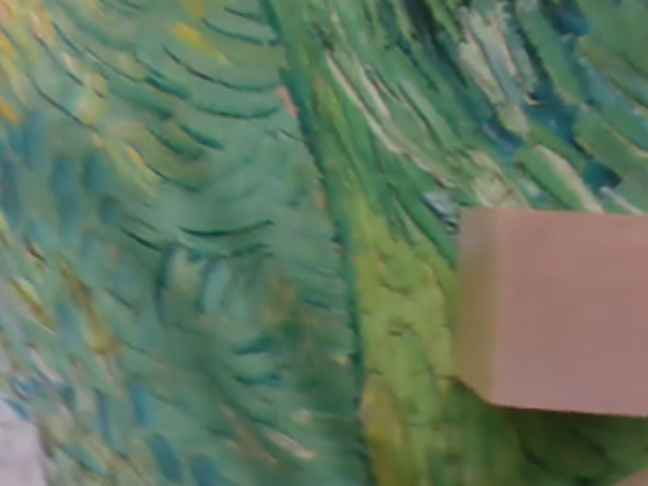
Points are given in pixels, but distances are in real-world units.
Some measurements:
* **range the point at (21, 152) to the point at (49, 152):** 1 centimeter
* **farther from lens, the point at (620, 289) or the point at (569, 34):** the point at (569, 34)
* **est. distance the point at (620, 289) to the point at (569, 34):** 10 centimeters
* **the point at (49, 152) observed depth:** 34 centimeters
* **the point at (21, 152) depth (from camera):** 34 centimeters
